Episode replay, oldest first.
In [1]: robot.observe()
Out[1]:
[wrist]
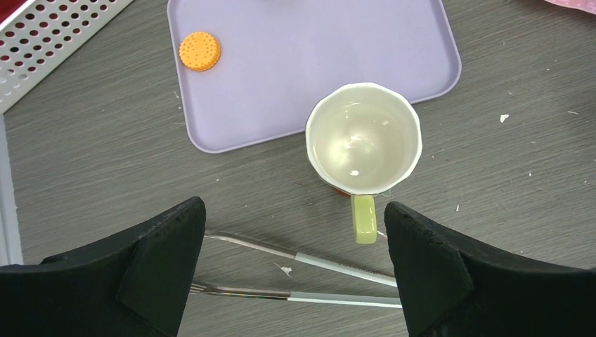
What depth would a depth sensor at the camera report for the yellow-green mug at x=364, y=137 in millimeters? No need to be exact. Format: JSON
{"answer_mm": 317}
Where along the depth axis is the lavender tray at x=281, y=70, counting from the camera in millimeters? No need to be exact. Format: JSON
{"answer_mm": 352}
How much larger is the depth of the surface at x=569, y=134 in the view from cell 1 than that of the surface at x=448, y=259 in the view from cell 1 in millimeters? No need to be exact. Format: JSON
{"answer_mm": 217}
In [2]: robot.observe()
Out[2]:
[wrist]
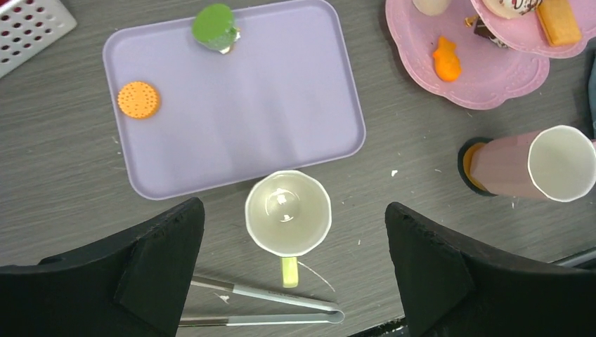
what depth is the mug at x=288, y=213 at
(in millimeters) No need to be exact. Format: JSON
{"answer_mm": 394}
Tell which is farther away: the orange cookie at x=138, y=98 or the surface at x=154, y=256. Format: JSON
{"answer": "orange cookie at x=138, y=98"}
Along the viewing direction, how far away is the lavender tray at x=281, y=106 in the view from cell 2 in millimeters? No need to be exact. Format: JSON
{"answer_mm": 405}
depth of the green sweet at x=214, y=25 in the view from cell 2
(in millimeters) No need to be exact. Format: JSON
{"answer_mm": 362}
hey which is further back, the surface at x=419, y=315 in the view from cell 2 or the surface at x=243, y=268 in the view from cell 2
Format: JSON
{"answer": "surface at x=243, y=268 in the view from cell 2"}
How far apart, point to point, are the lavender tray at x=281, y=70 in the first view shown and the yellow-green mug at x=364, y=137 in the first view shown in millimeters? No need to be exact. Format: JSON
{"answer_mm": 125}
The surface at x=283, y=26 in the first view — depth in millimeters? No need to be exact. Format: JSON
{"answer_mm": 357}
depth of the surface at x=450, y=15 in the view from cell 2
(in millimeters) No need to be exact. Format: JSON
{"answer_mm": 434}
